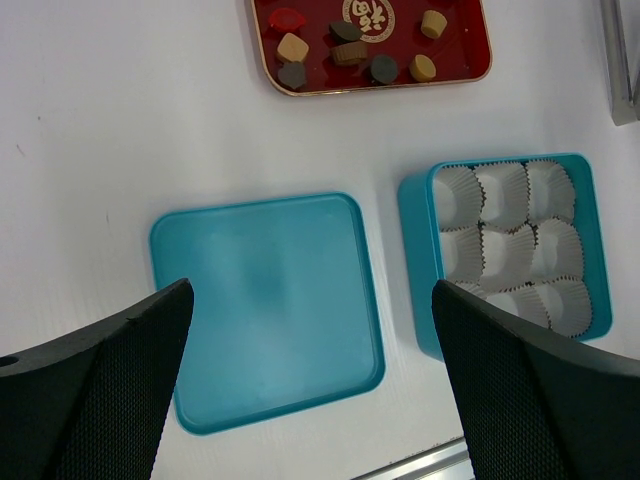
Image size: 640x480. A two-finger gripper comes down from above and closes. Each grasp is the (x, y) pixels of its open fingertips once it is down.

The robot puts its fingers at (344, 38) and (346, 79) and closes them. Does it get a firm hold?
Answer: Yes

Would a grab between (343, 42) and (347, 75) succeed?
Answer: Yes

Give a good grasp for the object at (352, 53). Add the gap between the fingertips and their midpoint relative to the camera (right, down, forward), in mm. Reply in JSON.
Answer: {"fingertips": [[339, 34], [353, 84]], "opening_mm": 49, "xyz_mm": [25, -174, 372]}

